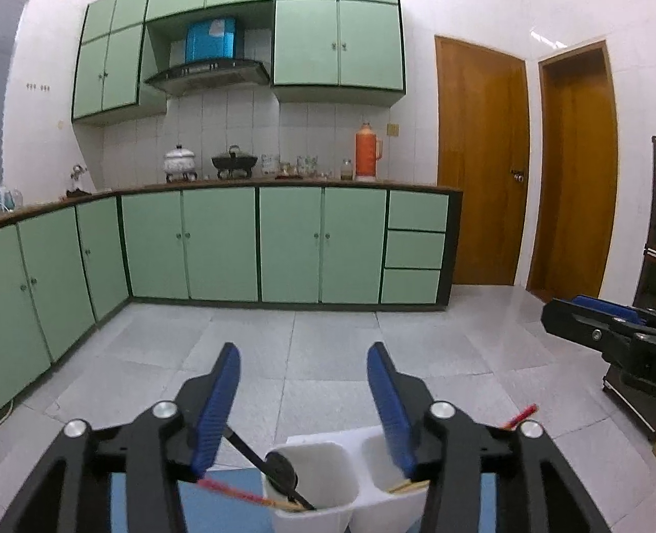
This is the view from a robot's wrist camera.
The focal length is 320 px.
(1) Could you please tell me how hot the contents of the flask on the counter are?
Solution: I can't tell the temperature of what's inside from a photo.
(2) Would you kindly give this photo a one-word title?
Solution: Kitchen
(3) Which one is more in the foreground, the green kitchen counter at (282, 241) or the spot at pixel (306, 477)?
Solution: spot at pixel (306, 477)
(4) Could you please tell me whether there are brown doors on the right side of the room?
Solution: Yes, there are two.
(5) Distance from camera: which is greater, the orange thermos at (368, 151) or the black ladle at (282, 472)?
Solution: orange thermos
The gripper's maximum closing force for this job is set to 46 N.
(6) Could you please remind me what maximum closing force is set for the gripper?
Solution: It is set to 46 N.
